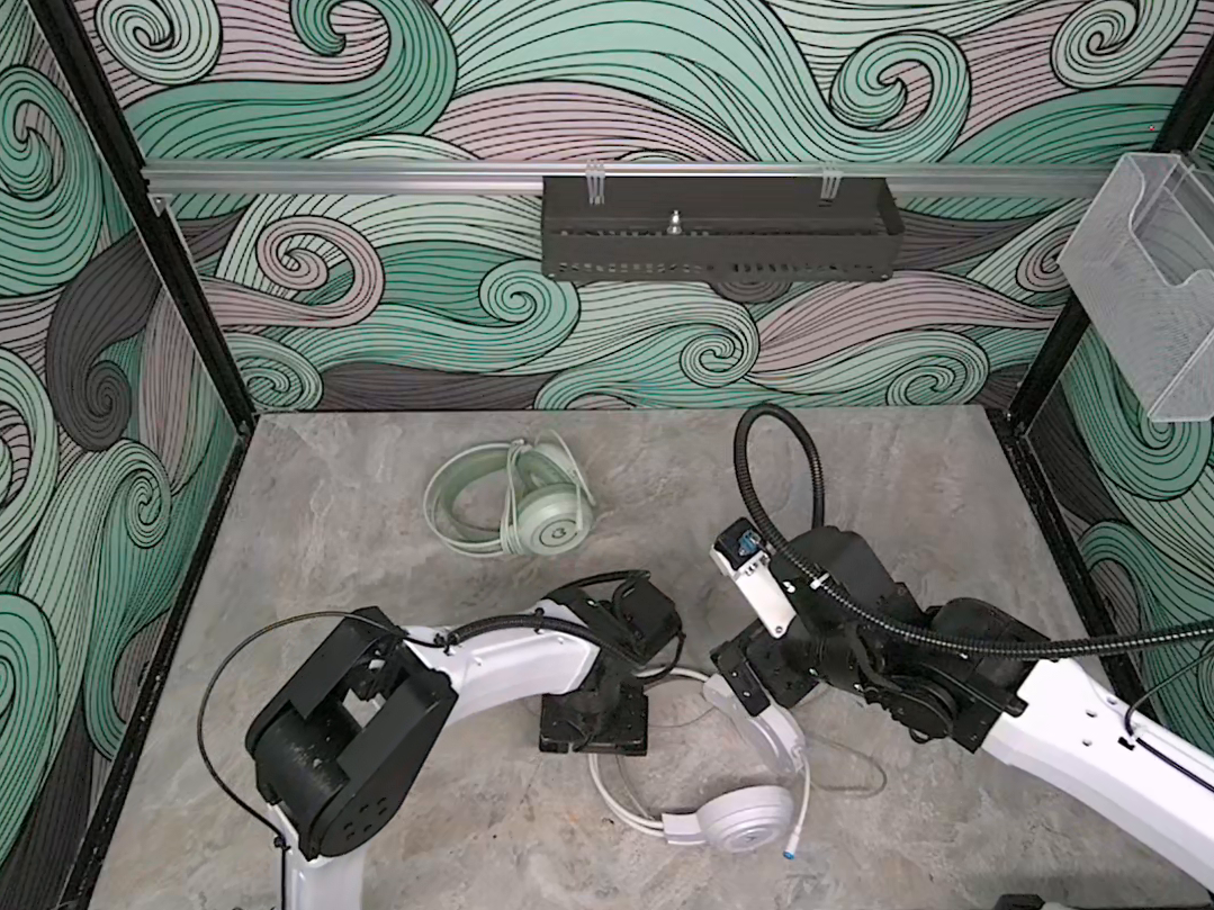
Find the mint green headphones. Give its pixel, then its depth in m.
(518, 498), 1.036 m
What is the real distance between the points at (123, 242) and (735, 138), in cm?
74.4
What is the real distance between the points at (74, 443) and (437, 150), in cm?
52.4
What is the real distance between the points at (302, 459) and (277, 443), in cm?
5.9
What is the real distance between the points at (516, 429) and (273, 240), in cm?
41.9
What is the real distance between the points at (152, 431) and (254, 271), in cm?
25.0
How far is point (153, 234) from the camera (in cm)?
102.1
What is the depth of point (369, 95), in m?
0.926
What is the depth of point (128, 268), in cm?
99.4
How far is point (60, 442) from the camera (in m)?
0.864
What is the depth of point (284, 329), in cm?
117.6
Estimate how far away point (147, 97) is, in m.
0.924
